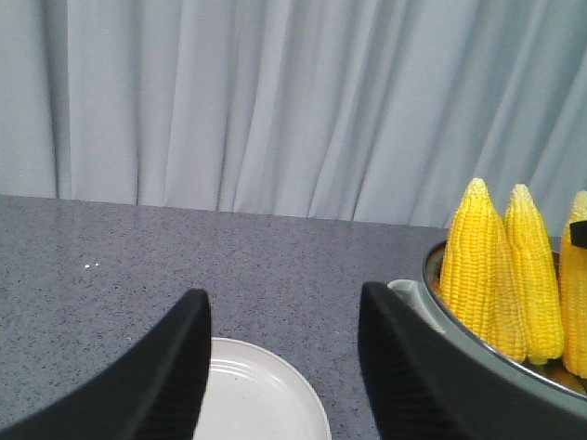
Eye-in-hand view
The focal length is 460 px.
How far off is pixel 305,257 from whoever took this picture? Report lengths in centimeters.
Approx. 68.8 cm
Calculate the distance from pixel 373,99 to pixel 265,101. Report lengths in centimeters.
Approx. 17.8 cm
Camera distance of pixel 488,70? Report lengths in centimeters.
Approx. 74.7 cm
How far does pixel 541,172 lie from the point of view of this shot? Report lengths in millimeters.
Approx. 832 mm
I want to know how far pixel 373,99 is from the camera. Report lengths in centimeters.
Approx. 73.2 cm
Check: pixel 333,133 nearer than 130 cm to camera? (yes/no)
Yes
